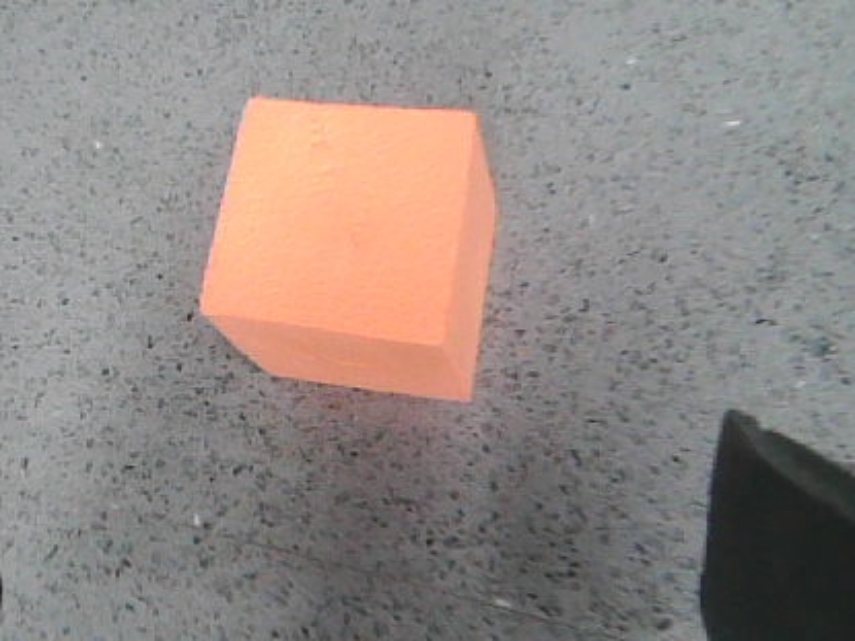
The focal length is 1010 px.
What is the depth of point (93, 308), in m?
0.32
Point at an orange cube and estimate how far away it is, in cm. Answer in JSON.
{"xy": [355, 225], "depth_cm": 24.0}
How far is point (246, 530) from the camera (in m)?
0.28
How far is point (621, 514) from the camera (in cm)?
26.5
